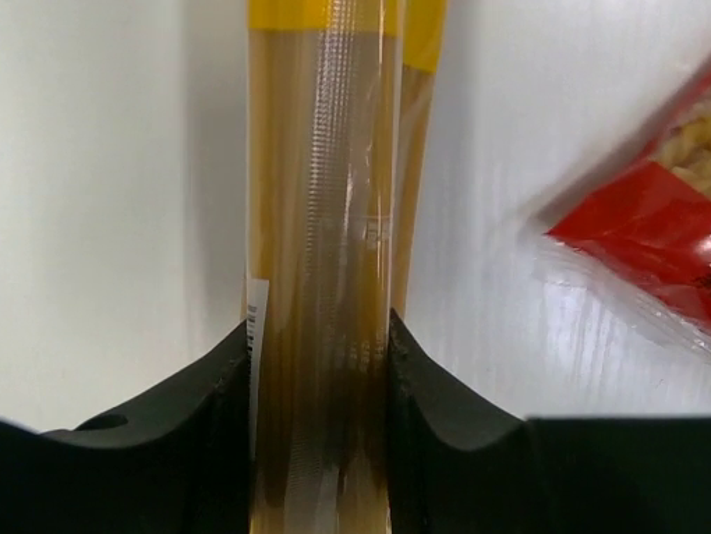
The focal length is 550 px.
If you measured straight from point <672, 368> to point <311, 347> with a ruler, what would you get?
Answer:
My estimate is 0.131 m.
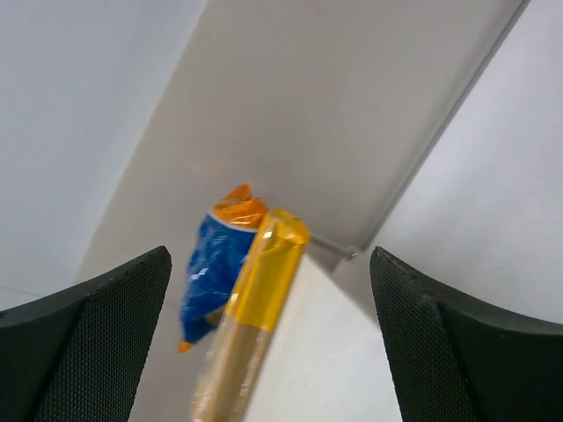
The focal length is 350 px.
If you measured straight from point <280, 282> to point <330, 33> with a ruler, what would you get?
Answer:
My estimate is 0.465 m.
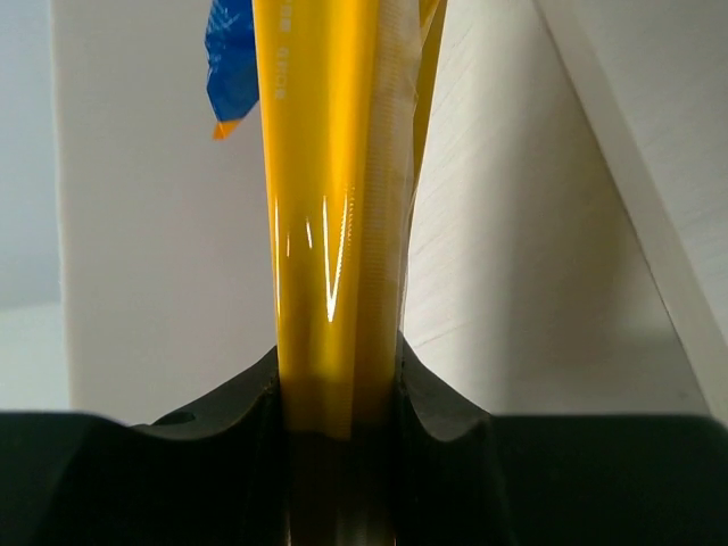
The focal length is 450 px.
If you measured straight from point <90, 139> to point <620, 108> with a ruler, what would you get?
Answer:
My estimate is 0.476 m.
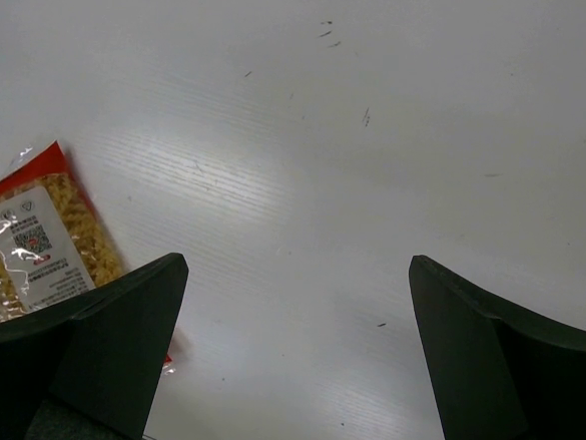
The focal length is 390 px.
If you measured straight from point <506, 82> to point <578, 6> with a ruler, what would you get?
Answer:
My estimate is 0.093 m.
